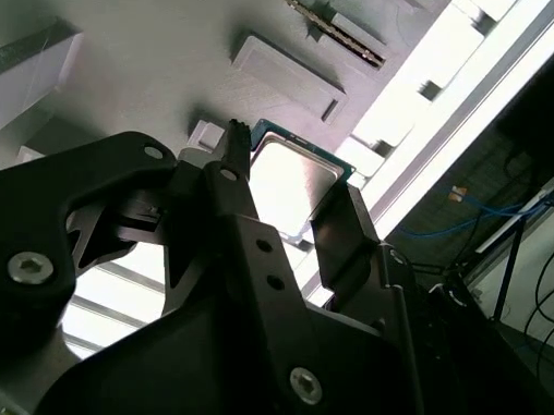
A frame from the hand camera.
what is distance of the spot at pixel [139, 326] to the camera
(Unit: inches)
12.4 inches

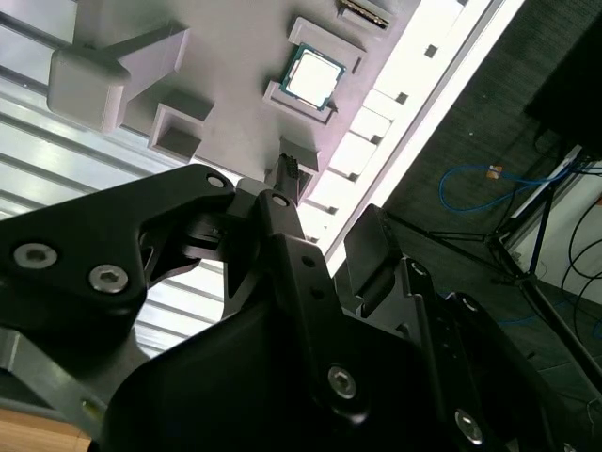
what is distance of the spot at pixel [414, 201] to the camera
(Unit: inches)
53.3 inches

